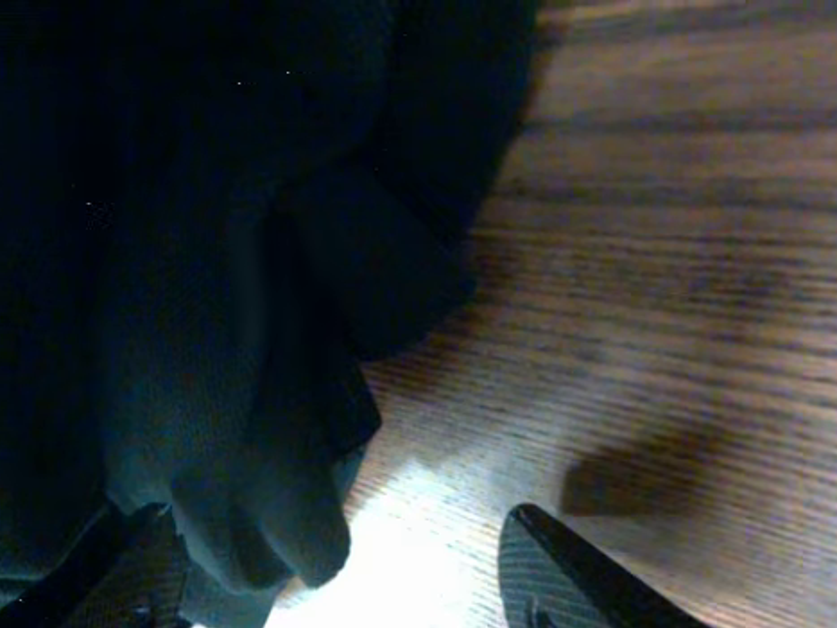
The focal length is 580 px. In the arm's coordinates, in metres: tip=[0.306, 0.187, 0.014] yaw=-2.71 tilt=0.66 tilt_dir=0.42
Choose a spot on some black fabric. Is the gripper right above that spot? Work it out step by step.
Black fabric: pixel (63, 347)
Where the gripper would land: (417, 460)
Gap right in the image ≈ -0.041 m
Gap up in the image ≈ 0.029 m
Image right, in the arm's axes = (cos(yaw), sin(yaw)) = (cos(-2.71), sin(-2.71)) = (-0.908, -0.418)
Image up, in the arm's axes = (-sin(yaw), cos(yaw)) = (0.418, -0.908)
Move = gap right · image right + gap up · image up = -0.041 · (-0.908, -0.418) + 0.029 · (0.418, -0.908) = (0.049, -0.009) m
New position = tip + move = (0.306, 0.187) + (0.049, -0.009) = (0.355, 0.178) m
Distance to move = √(0.049² + (-0.009)²) = 0.050 m
Lined up (within 0.02 m)? 0.050 ≥ 0.02, so no
